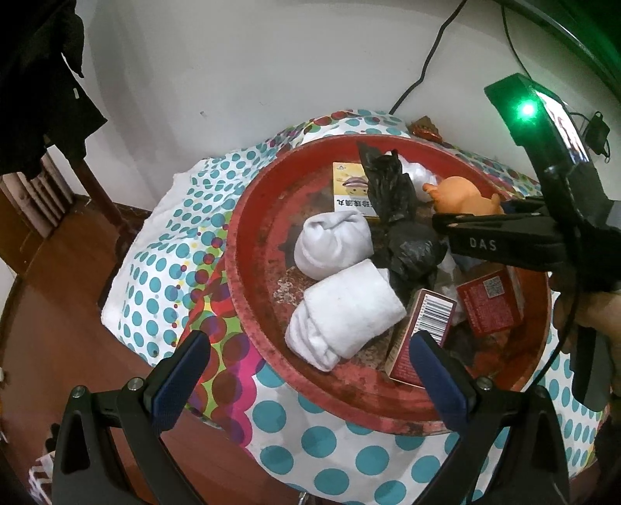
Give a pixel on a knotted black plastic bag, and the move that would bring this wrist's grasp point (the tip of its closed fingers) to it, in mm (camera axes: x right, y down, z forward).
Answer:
(404, 241), offset (60, -49, 12)

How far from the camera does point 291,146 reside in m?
0.354

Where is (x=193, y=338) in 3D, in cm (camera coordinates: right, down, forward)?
(-5.0, 3.2, 9.1)

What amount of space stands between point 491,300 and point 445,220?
0.079 metres

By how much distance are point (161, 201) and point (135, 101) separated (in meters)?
0.382

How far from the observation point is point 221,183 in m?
0.500

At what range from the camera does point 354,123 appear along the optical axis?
0.310 metres

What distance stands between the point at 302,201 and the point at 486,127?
36.8cm

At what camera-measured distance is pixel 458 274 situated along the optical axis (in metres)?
0.164

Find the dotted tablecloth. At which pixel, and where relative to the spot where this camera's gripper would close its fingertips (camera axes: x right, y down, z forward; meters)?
(175, 249), offset (-0.216, -0.059, 0.212)

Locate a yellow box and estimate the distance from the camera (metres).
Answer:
(349, 187), 0.222 metres

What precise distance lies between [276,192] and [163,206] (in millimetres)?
392

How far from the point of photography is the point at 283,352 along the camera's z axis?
0.523ft

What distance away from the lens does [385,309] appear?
0.131 m

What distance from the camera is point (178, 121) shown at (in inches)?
19.73

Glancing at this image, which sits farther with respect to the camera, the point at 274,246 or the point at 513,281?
the point at 274,246

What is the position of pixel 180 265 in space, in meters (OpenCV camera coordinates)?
(-0.199, 0.003, 0.331)

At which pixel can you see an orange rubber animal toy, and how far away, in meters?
[462, 194], 0.168 meters

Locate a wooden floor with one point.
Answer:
[51, 350]

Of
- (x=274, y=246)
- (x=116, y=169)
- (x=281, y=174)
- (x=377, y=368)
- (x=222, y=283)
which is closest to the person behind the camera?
(x=377, y=368)

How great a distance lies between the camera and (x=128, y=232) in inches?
30.64

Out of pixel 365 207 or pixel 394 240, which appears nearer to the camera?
pixel 394 240

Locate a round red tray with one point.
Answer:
[248,295]
